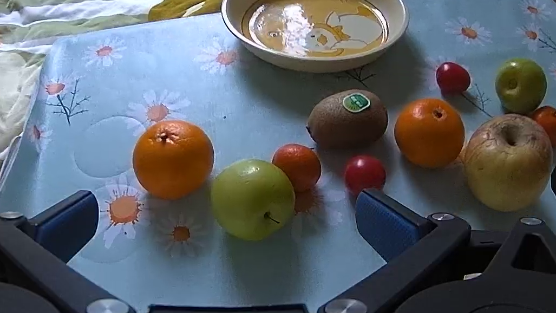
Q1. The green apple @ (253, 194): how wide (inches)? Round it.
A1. I'd say 2 in.

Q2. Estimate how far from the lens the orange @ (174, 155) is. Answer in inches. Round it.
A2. About 11 in.

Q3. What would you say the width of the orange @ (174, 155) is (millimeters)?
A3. I'd estimate 60 mm.

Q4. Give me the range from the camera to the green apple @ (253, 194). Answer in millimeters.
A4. 250 mm.

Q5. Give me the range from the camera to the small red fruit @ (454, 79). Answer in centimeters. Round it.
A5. Depth: 34 cm.

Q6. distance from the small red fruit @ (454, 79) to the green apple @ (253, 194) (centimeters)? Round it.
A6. Roughly 23 cm.

